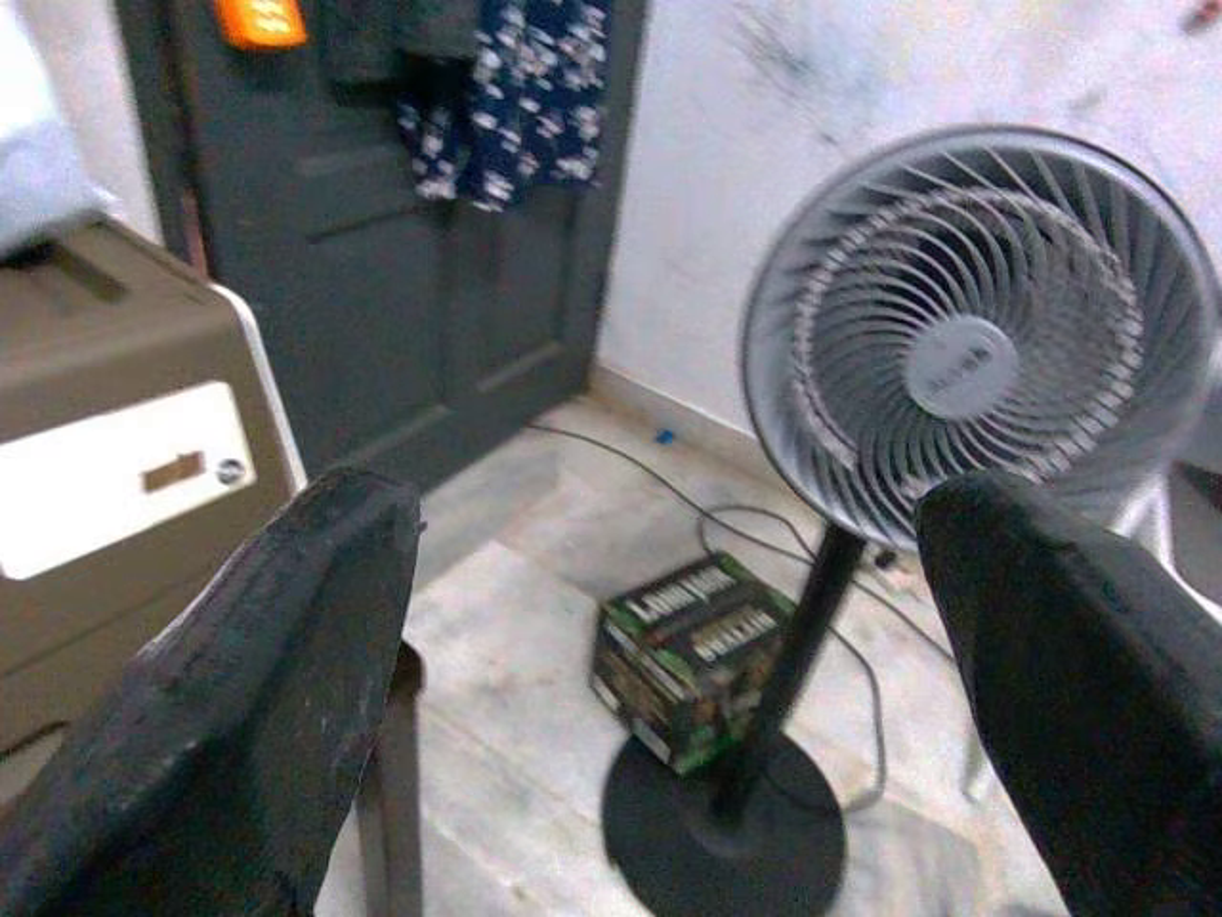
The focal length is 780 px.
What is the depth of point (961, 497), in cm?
9.4
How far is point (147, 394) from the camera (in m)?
0.309
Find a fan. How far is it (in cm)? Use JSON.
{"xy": [984, 344], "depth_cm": 44.2}
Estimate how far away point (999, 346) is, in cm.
44.0
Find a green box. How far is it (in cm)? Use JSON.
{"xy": [692, 652], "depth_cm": 90.7}
